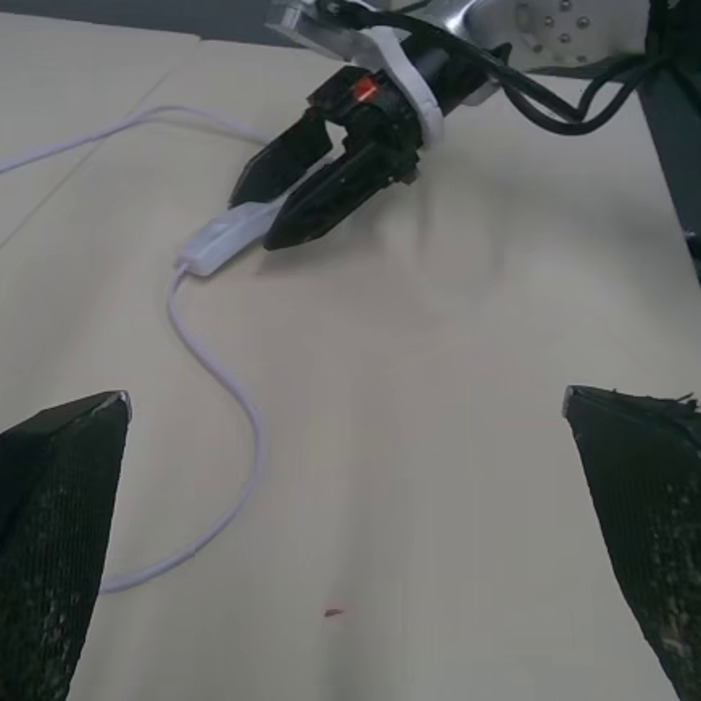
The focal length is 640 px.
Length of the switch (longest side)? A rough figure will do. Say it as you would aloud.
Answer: Eight centimetres.
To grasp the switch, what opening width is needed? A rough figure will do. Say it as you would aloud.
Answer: Two centimetres.
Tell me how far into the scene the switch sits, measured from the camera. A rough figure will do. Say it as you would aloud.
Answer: Thirty-four centimetres.
